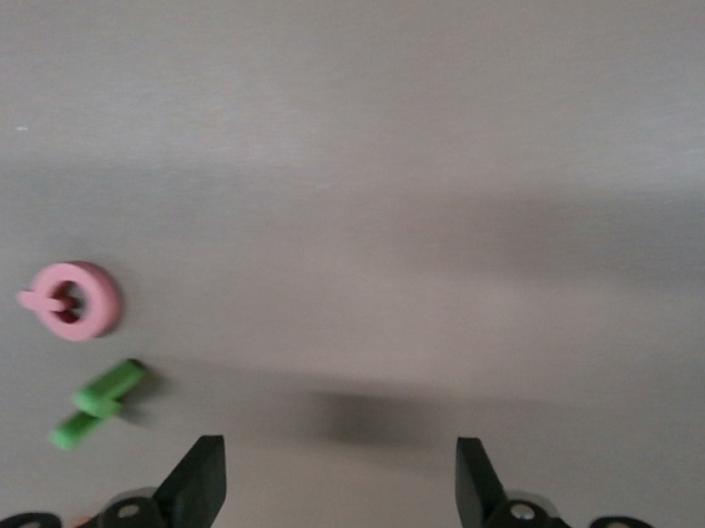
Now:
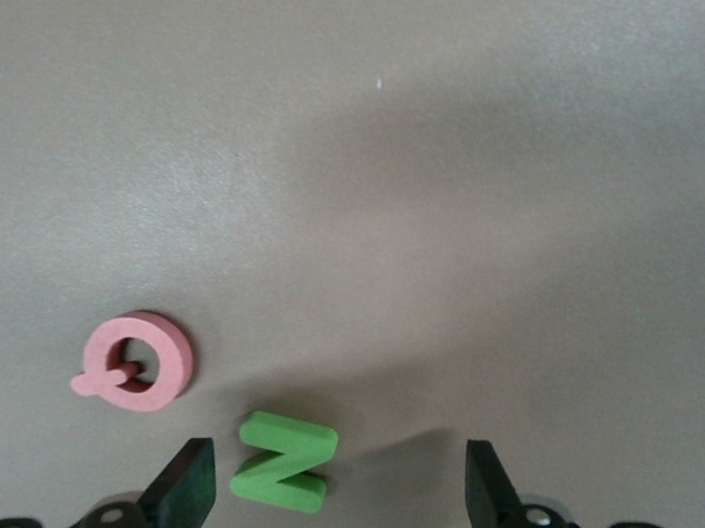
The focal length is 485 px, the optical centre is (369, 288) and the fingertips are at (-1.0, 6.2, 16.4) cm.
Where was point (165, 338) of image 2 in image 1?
[101, 291]
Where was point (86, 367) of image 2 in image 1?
[33, 288]
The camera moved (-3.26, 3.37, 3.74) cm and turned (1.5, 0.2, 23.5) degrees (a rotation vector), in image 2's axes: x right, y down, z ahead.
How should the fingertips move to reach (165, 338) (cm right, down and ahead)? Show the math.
Match in image 1: (101, 291)
Lens distortion: small
With the camera's turn undone = (101, 291) rotated by (-1.5, -0.2, -23.5) degrees = (124, 411)
Disparity in y = 411 - 338 = 73 px
Pixels from centre = 411 - 288 = 123 px
Depth = (focal length * move down - pixels from centre * move ahead) / disparity = (485 * 3.37 - 123 * 3.74) / 73 = (1634.45 - 460.02) / 73 = 1174.43 / 73 = 16.1 cm
Right of the camera = (x - centre x) * depth / focal length = (165 - 369) * 16.1 / 485 = -6.8 cm
Down from the camera = (y - centre y) * depth / focal length = (338 - 288) * 16.1 / 485 = 1.7 cm
Offset = (right, down, depth) - fingertips = (-6.8, 1.7, 16.1) - (-1.0, 6.2, 16.4) = (-5.8, -4.5, -0.3) cm
Between the fingers? no
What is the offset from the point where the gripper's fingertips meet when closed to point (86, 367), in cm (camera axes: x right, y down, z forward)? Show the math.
Match in image 1: (33, 288)
Lens distortion: small
With the camera's turn undone = (33, 288) rotated by (-1.5, -0.2, -23.5) degrees = (60, 436)
Disparity in y = 436 - 367 = 69 px
Pixels from centre = 436 - 288 = 148 px
Depth = (focal length * move down - pixels from centre * move ahead) / disparity = (485 * 3.37 - 148 * 3.74) / 69 = (1634.45 - 553.52) / 69 = 1080.93 / 69 = 15.7 cm
Right of the camera = (x - centre x) * depth / focal length = (86 - 369) * 15.7 / 485 = -9.2 cm
Down from the camera = (y - centre y) * depth / focal length = (367 - 288) * 15.7 / 485 = 2.6 cm
Offset = (right, down, depth) - fingertips = (-9.2, 2.6, 15.7) - (-1.0, 6.2, 16.4) = (-8.2, -3.6, -0.7) cm
Between the fingers? no
